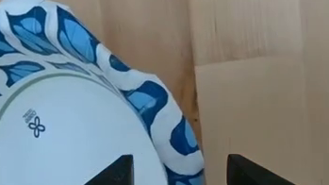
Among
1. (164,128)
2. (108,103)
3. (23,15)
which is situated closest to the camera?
(164,128)

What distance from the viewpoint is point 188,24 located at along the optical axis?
14.0 cm

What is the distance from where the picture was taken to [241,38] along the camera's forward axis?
5.17 inches

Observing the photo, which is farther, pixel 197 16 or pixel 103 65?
pixel 197 16

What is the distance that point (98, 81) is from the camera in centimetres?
15.0

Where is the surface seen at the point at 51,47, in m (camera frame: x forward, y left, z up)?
(0.131, 0.048, 0.019)

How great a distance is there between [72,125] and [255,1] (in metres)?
0.11

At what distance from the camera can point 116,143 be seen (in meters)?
0.15

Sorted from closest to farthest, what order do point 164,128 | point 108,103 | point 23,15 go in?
1. point 164,128
2. point 23,15
3. point 108,103

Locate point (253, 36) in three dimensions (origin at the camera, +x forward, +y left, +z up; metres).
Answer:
(0.129, -0.037, 0.023)

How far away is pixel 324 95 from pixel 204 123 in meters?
0.05

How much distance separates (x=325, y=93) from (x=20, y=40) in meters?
0.13

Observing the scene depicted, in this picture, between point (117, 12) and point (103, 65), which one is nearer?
point (103, 65)

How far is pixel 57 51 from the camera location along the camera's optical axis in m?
0.13

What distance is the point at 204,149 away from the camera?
0.460 ft

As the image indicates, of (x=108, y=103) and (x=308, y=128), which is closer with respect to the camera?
(x=308, y=128)

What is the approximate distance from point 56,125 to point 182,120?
9.6cm

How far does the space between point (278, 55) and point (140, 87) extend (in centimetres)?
6.1

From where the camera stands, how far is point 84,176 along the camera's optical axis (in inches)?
6.41

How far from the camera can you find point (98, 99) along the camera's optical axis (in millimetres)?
154

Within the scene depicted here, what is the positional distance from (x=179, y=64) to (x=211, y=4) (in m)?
0.03

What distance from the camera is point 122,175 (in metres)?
0.09

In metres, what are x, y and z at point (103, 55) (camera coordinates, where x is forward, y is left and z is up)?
(0.108, 0.021, 0.013)
